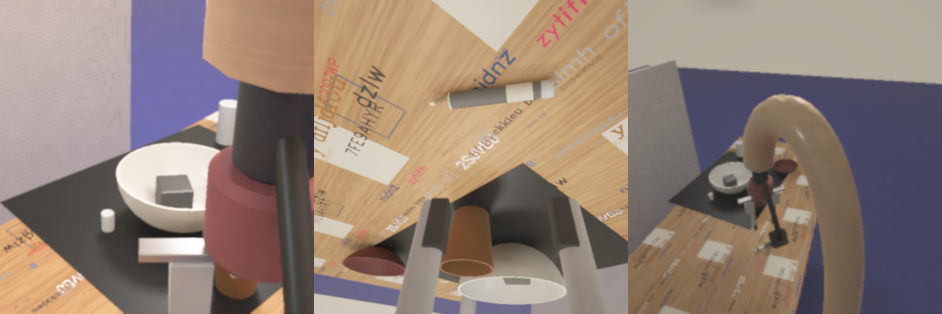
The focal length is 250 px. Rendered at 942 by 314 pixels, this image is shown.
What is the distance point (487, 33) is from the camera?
0.169 meters

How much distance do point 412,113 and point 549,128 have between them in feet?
0.419

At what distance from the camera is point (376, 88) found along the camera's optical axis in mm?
214

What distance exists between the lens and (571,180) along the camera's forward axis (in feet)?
0.926

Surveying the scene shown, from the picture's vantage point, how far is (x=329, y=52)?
194 mm

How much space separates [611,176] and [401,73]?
244mm

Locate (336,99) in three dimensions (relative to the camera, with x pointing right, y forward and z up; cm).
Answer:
(-11.7, 22.7, 5.1)

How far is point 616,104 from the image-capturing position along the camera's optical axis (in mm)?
199

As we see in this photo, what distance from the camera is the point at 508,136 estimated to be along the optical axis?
9.43 inches

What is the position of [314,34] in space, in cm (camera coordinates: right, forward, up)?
(-11.0, 18.5, 8.6)

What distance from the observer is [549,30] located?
0.531 ft

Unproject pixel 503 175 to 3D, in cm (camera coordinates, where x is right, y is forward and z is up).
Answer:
(3.9, 28.6, -2.1)

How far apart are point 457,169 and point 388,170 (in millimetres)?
82

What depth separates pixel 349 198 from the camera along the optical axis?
1.182 ft

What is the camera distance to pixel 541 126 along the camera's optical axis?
22.6 centimetres
